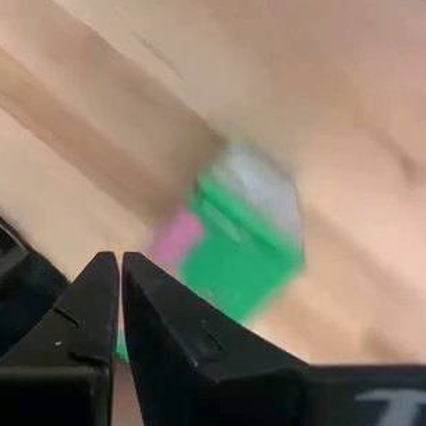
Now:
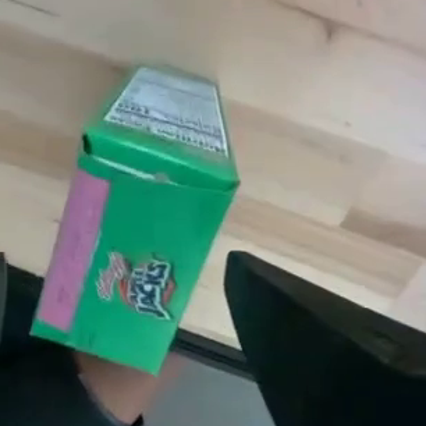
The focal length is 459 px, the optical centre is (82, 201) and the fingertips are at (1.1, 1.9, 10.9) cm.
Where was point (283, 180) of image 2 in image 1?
[329, 289]
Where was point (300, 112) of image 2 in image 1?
[368, 238]
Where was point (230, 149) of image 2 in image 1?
[302, 245]
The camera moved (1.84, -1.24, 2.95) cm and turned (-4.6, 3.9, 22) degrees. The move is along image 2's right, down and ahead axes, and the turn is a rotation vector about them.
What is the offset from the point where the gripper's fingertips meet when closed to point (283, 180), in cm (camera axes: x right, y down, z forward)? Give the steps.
Match in image 1: (329, 289)
Lens distortion: small
Without the rotation = (329, 289) rotated by (4.6, -3.9, -22) degrees = (297, 161)
Disparity in y = 161 − 180 = -19 px
Pixels from centre = 161 − 201 = -40 px
Depth = (focal length × move down − pixels from centre × move ahead) ÷ disparity = (459 × (-1.24) − (-40) × 2.95) ÷ (-19) = (-569.16 − (-118)) ÷ (-19) = -451.16 ÷ (-19) = 23.7 cm
Right of the camera = (x − centre x) × depth ÷ focal length = (283 − 82) × 23.7 ÷ 459 = 10.4 cm
Down from the camera = (y − centre y) × depth ÷ focal length = (180 − 201) × 23.7 ÷ 459 = -1.1 cm
From the fingertips = (right, down, depth) − fingertips = (10.4, -1.1, 23.7) − (1.1, 1.9, 10.9) = (9.3, -3.0, 12.8) cm
Between the fingers? no
